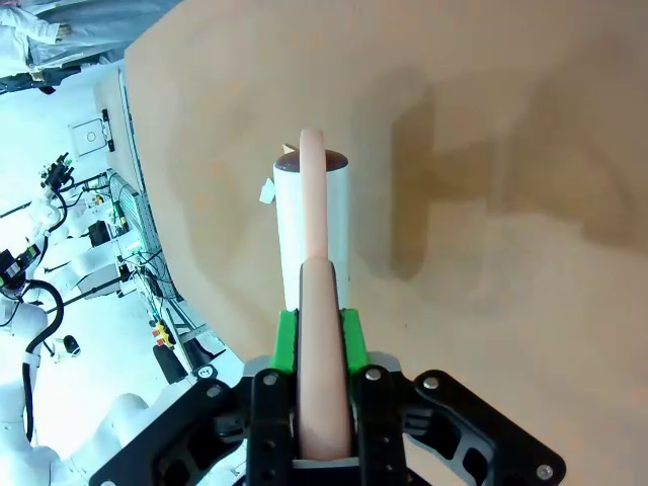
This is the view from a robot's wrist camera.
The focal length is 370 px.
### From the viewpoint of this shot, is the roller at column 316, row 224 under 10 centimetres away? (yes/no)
No.

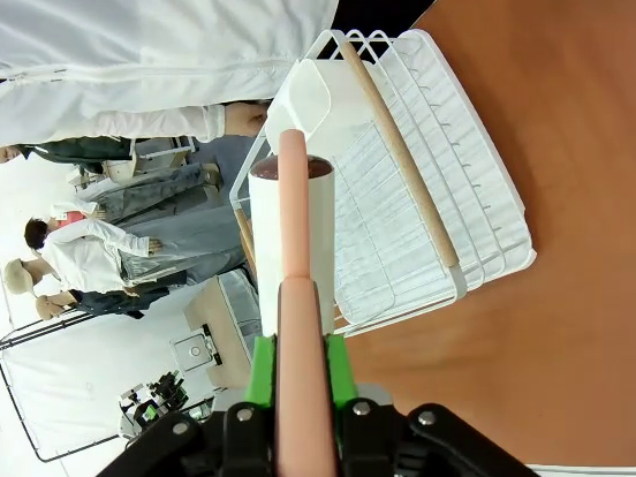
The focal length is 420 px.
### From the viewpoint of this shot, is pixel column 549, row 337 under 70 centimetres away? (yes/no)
Yes.

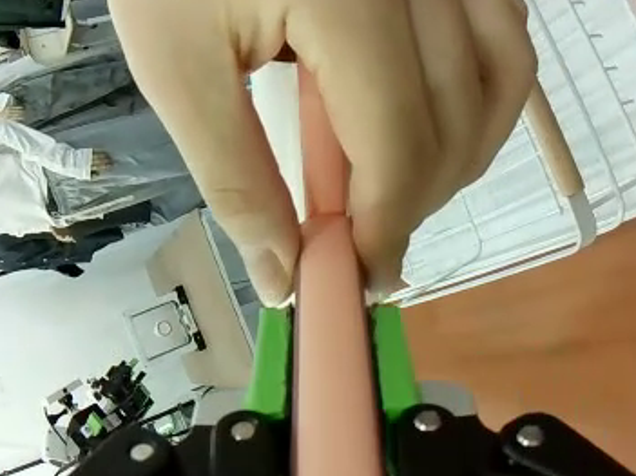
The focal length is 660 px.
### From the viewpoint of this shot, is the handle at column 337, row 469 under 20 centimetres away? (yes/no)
Yes.

